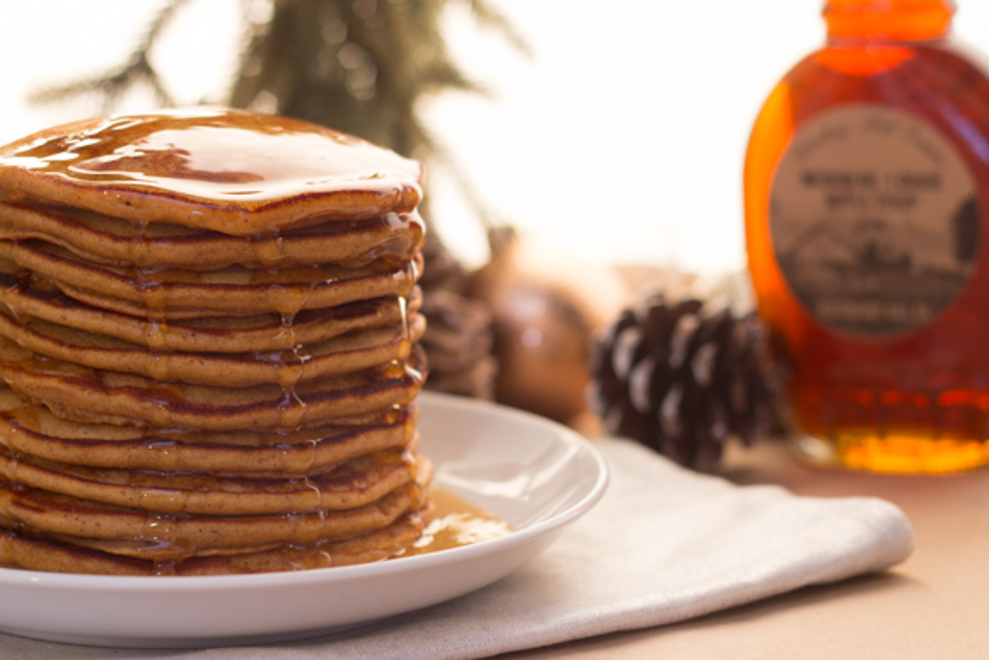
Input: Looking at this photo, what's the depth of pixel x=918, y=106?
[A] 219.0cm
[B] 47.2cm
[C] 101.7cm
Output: [B] 47.2cm
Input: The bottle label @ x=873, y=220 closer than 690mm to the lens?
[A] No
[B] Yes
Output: [B] Yes
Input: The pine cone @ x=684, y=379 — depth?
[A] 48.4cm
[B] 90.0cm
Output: [A] 48.4cm
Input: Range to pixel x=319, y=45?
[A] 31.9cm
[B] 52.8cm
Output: [B] 52.8cm
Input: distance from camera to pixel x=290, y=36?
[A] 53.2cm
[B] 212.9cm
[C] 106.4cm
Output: [A] 53.2cm
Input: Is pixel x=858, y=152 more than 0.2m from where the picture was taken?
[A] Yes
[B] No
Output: [A] Yes
